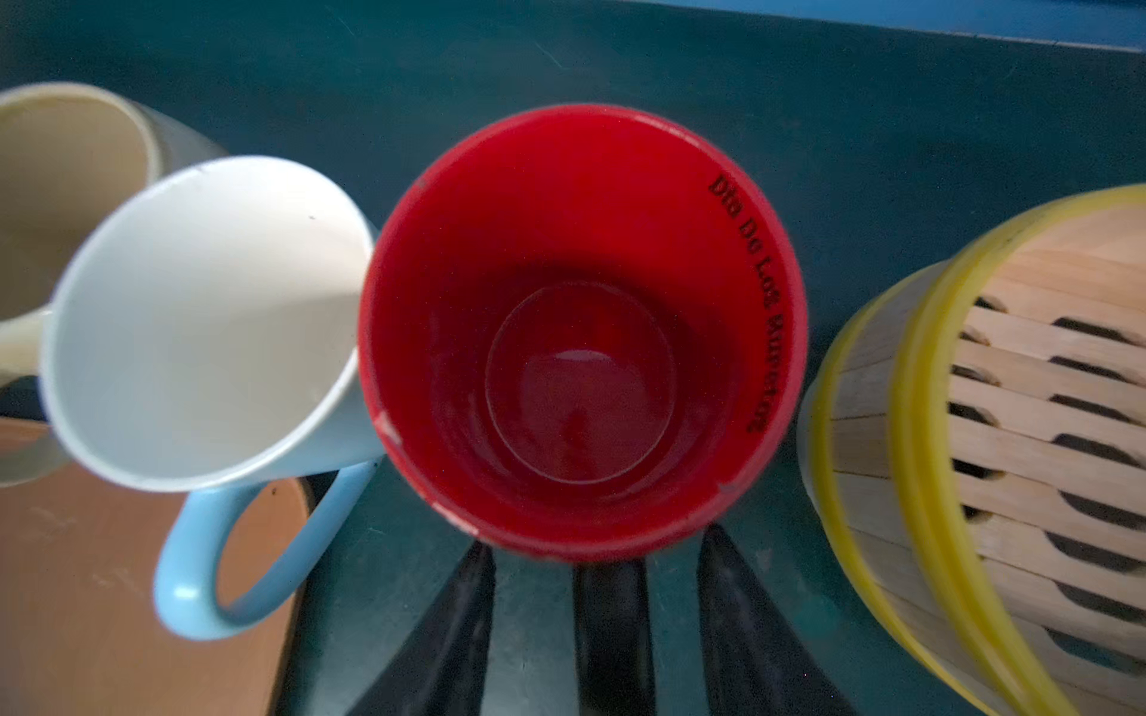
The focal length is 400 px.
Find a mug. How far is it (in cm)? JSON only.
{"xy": [200, 354], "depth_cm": 12.0}
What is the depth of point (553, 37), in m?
0.250
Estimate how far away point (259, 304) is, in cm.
13.4
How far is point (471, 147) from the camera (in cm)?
9.8
